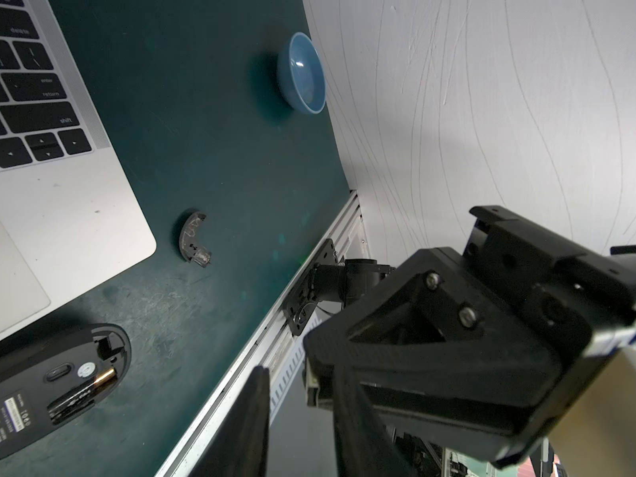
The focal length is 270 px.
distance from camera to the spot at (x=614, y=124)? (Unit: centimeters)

approx. 49.1 centimeters

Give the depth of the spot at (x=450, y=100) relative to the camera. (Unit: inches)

approx. 22.0 inches

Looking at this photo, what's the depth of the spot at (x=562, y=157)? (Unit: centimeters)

approx. 54.0 centimeters

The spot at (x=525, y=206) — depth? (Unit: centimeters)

approx. 60.8 centimeters

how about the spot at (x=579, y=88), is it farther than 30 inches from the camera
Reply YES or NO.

NO

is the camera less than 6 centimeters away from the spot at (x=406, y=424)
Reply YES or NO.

NO

